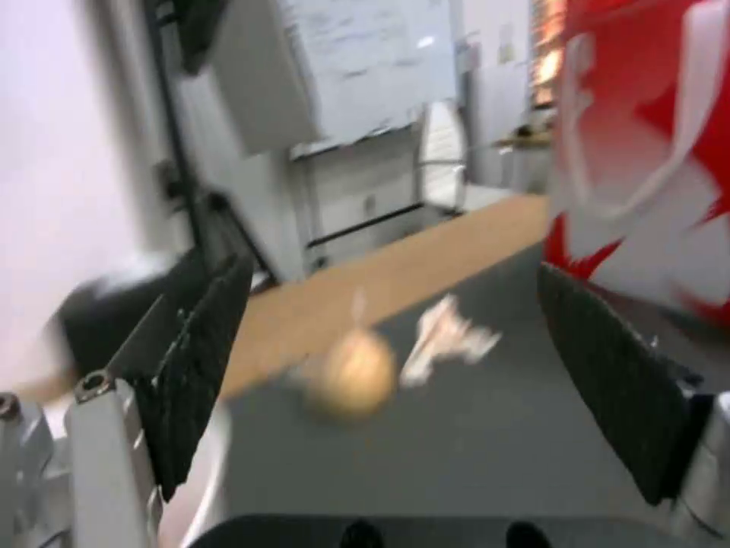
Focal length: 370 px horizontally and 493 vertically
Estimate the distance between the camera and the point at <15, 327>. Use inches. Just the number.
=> 22.2
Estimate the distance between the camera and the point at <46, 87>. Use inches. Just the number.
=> 21.2
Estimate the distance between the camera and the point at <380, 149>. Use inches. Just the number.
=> 128.7
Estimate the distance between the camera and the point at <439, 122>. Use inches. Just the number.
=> 107.5
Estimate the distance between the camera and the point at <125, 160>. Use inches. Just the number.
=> 26.1
